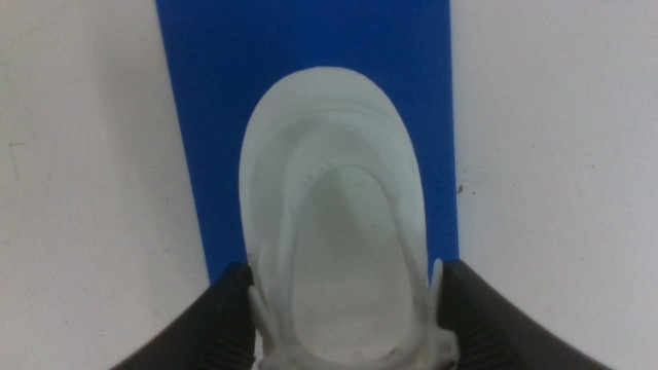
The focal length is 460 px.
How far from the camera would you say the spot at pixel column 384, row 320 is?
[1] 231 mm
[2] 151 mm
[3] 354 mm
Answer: [2]
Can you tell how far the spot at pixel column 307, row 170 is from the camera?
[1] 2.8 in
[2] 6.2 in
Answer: [2]
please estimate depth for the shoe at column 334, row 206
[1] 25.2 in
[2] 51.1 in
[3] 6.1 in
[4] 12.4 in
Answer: [3]
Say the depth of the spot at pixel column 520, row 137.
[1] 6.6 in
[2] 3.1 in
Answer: [1]
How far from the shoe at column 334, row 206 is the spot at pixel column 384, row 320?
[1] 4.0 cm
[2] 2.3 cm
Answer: [1]
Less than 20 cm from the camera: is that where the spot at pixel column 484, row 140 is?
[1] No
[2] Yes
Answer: [2]
